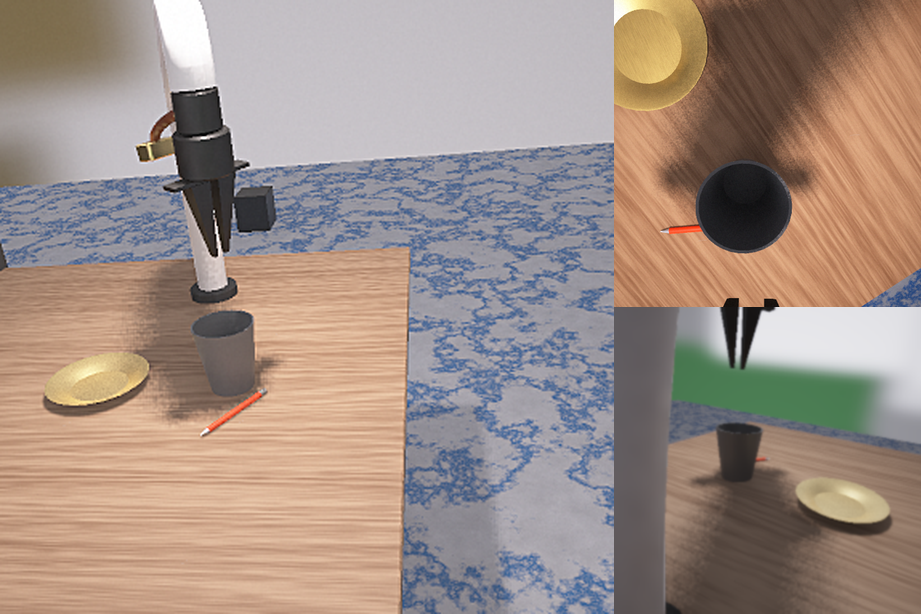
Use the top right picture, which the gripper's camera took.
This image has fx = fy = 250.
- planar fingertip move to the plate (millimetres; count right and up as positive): [-139, 172]
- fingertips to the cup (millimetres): 195
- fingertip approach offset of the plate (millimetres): 208
